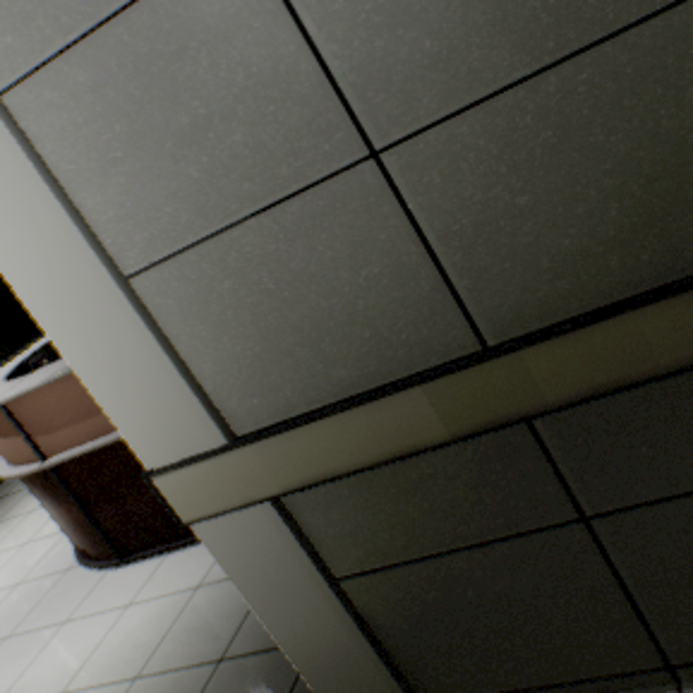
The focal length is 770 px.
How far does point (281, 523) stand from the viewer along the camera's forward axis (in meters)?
2.12

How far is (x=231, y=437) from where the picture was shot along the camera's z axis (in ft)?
6.70

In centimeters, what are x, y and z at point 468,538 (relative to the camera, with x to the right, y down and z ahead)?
(32, 46, 196)

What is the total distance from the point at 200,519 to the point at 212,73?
1184mm

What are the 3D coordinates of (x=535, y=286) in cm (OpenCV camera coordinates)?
(39, -13, 154)

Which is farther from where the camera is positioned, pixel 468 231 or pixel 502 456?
pixel 502 456

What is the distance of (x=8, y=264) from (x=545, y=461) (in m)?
1.36

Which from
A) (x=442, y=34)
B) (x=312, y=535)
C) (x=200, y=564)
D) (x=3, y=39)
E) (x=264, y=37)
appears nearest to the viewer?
(x=442, y=34)

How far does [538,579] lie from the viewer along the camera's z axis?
1.95m

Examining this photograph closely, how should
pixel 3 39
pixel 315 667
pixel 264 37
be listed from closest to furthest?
pixel 264 37
pixel 3 39
pixel 315 667

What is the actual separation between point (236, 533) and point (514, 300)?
106 centimetres

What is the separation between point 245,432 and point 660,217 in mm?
1166

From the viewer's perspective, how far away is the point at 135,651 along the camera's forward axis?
397 cm

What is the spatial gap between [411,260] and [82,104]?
0.79 meters

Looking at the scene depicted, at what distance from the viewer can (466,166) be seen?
146 cm

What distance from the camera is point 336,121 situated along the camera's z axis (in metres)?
1.51

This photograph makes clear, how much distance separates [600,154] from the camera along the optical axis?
1.35 m

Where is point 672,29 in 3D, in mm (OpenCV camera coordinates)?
(557, -542, 1188)

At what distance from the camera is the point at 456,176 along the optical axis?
148 centimetres

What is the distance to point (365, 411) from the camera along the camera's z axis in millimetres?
1799

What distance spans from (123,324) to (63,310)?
0.16 meters

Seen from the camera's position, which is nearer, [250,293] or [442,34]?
[442,34]

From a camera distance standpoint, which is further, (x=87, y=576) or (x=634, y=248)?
(x=87, y=576)
